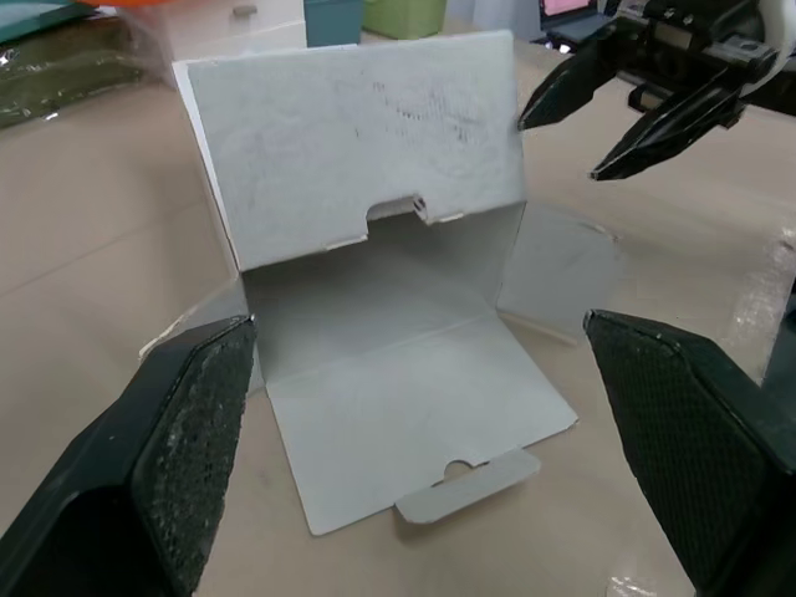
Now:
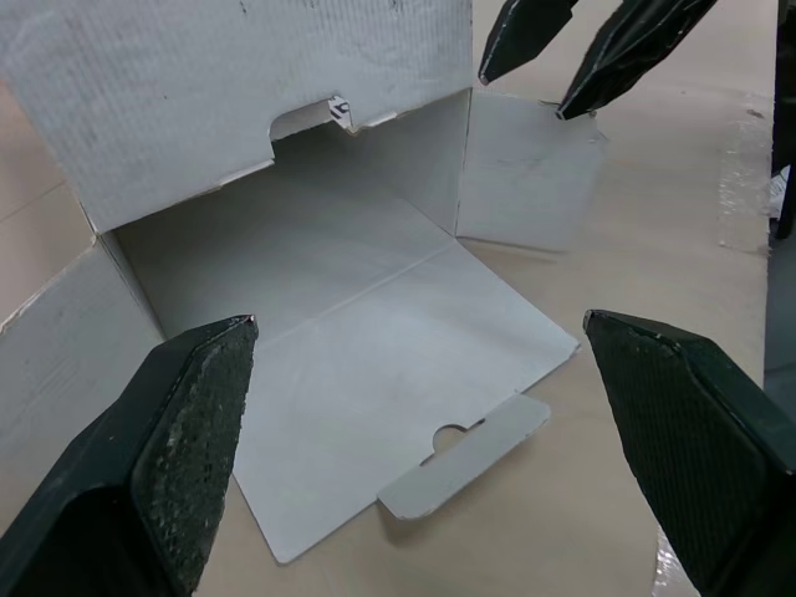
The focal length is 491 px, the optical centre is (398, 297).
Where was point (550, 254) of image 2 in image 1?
[571, 338]
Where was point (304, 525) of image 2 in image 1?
[333, 512]
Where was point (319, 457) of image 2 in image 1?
[353, 463]
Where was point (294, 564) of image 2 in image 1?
[323, 537]
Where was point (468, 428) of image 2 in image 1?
[474, 466]
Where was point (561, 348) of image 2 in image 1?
[562, 419]
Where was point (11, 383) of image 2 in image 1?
hidden
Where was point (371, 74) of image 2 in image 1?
[445, 181]
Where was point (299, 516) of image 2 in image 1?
[331, 505]
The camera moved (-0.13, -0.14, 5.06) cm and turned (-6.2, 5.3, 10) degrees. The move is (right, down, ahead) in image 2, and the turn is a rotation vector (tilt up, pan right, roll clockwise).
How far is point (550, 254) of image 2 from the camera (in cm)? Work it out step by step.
Same point in image 1: (571, 338)
Lens distortion: small
Corrected for the turn = (571, 338) rotated by (6.2, -5.3, -10) degrees = (521, 259)
Disparity in x = 521 - 550 = -29 px
Pixels from centre = 521 - 398 = 123 px
Depth = (focal length * move right - pixels from centre * move ahead) / disparity = (491 * (-0.13) - 123 * 5.06) / (-29) = (-63.83 - 622.38) / (-29) = -686.21 / (-29) = 23.7 cm
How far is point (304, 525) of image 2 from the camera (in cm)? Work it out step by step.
Same point in image 1: (333, 512)
Lens distortion: small
Corrected for the turn = (333, 512) rotated by (6.2, -5.3, -10) degrees = (323, 465)
Disparity in y = 465 - 525 = -60 px
Pixels from centre = 465 - 297 = 168 px
Depth = (focal length * move down - pixels from centre * move ahead) / disparity = (491 * (-0.14) - 168 * 5.06) / (-60) = (-68.74 - 850.08) / (-60) = -918.82 / (-60) = 15.3 cm
